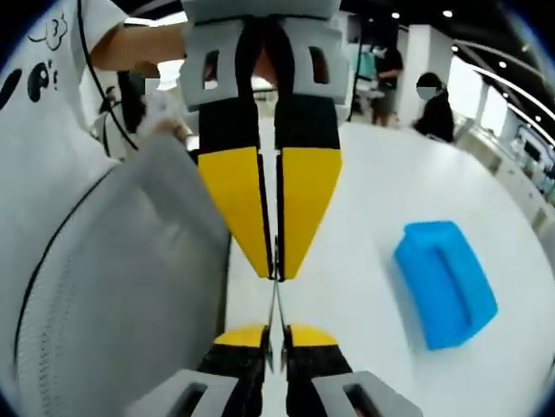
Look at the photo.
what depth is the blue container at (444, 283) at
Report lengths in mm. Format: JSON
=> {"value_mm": 210}
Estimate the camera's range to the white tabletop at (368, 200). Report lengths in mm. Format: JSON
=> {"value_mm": 343}
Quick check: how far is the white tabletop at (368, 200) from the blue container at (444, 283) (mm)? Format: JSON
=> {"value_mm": 200}
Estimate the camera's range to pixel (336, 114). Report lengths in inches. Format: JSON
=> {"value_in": 2.7}
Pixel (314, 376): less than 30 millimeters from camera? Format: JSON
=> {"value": false}
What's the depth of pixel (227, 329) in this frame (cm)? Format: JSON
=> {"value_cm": 18.3}
